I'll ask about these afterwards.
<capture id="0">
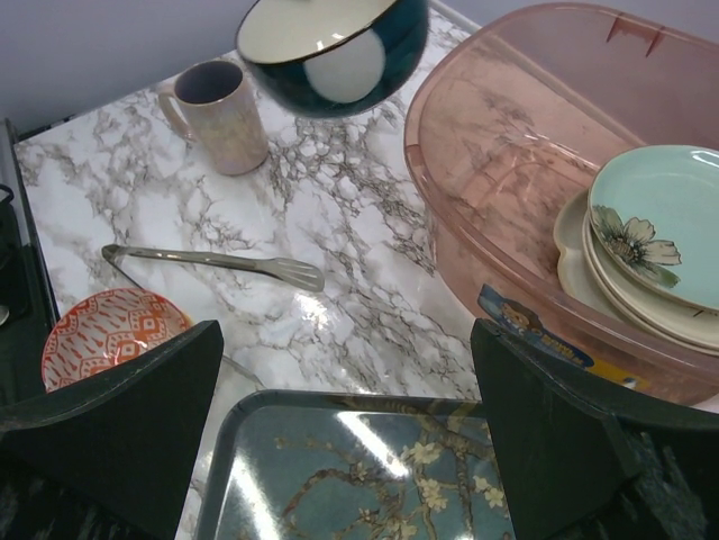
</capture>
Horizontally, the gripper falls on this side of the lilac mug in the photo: right
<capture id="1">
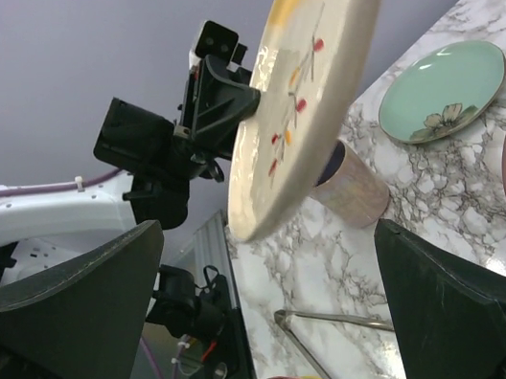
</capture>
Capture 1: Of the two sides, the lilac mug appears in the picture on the right.
